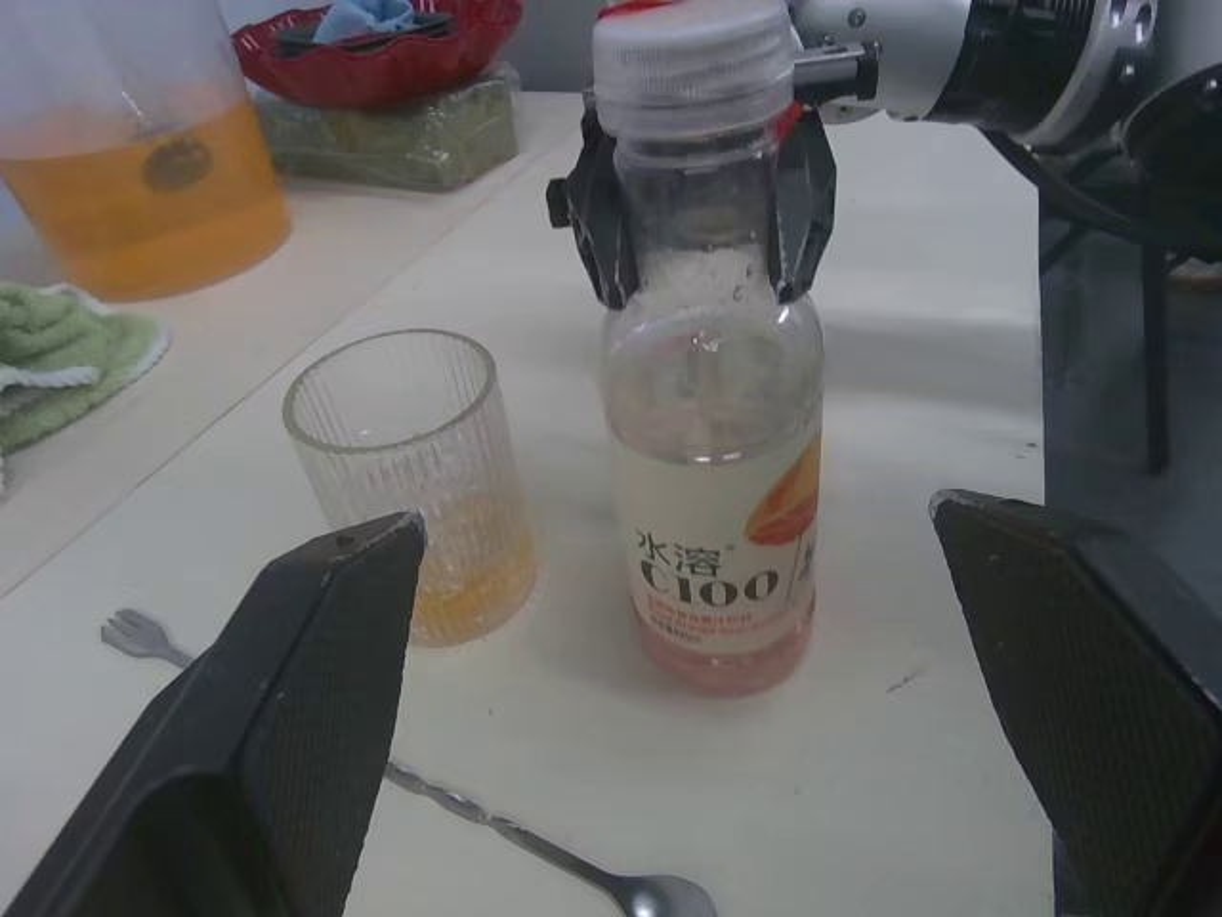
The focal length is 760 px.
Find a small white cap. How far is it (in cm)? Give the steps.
Location: (684, 67)
Edges: (595, 76), (793, 60)
Apparent size = sqrt((793 - 595)**2 + (76 - 60)**2) = 199 px
Physical size ~ 3.9 cm
Depth = focal length * physical size / apparent size = 760 * 3.9 / 199 = 14.9 cm
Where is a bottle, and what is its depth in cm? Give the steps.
Location: (711, 363)
Edges: (605, 350), (822, 344)
Apparent size = sqrt((822 - 605)**2 + (350 - 344)**2) = 217 px
Physical size ~ 5.2 cm
Depth = focal length * physical size / apparent size = 760 * 5.2 / 217 = 18.2 cm
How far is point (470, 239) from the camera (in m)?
0.528
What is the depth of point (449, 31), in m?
0.607
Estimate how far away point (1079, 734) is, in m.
0.071
